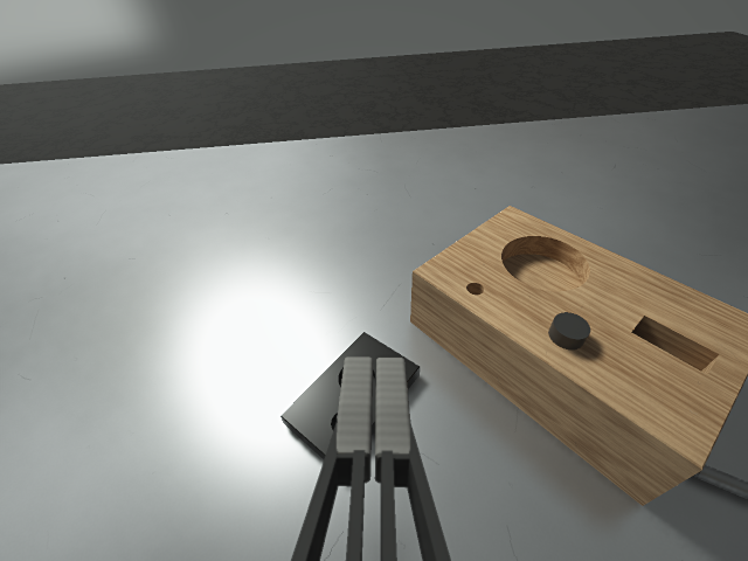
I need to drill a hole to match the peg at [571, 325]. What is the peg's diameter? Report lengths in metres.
About 0.014 m.

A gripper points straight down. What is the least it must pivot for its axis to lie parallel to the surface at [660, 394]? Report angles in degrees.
About 90°.

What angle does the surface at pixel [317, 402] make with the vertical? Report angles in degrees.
About 90°.

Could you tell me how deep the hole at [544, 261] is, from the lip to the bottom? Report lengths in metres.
About 0.013 m.

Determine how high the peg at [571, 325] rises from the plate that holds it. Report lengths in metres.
About 0.007 m.

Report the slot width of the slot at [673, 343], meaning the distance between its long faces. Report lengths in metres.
About 0.014 m.

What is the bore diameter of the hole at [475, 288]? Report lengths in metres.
About 0.009 m.

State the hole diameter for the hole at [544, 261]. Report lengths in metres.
About 0.044 m.

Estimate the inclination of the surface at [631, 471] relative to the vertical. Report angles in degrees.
About 0°.

